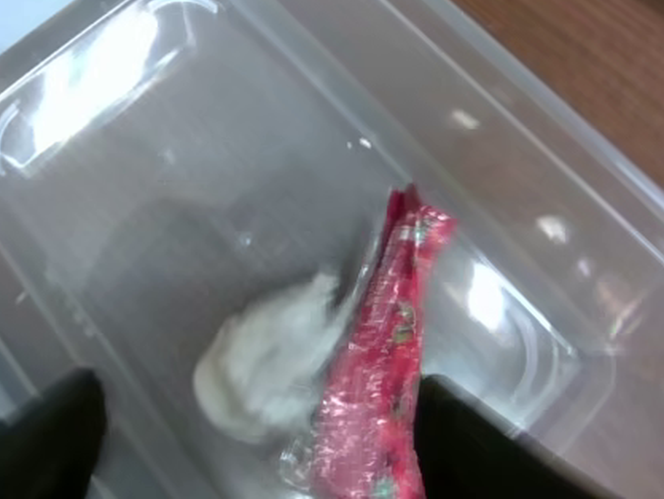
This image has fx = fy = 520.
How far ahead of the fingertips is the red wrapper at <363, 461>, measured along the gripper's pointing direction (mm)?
60 mm.
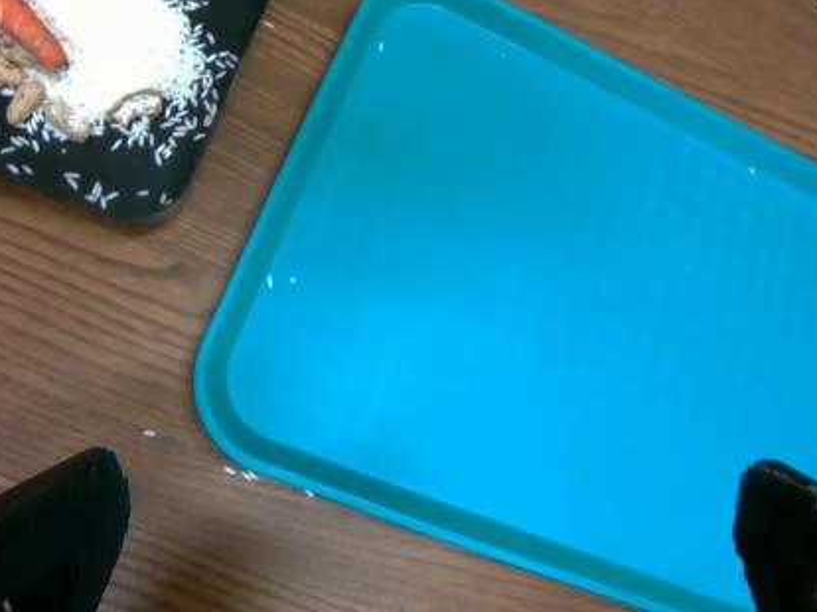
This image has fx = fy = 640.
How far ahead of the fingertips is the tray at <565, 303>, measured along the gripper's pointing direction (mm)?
256 mm.
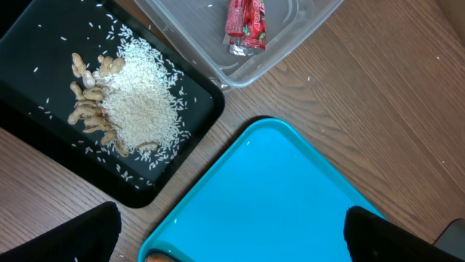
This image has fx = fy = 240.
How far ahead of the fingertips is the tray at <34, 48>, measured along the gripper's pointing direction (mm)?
230 mm.
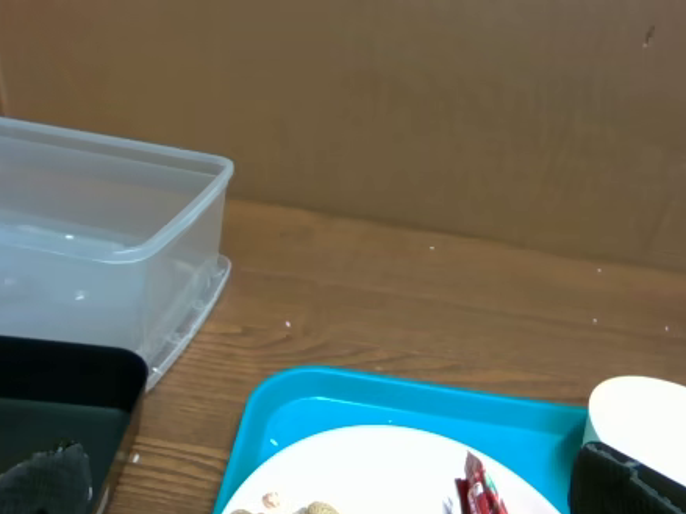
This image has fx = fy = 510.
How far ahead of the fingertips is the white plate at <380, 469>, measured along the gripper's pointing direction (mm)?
141 mm.
